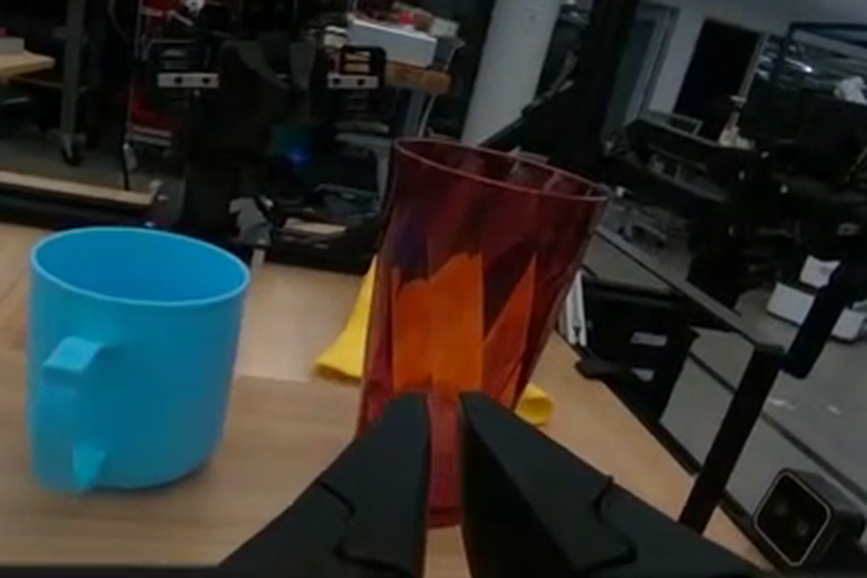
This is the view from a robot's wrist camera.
width of the blue mug in scene (inches) = 3.0
est. length of the blue mug (inches) = 4.5
the red cup seen at (496, 213)–the blue mug seen at (131, 330) distance (inches) = 5.4
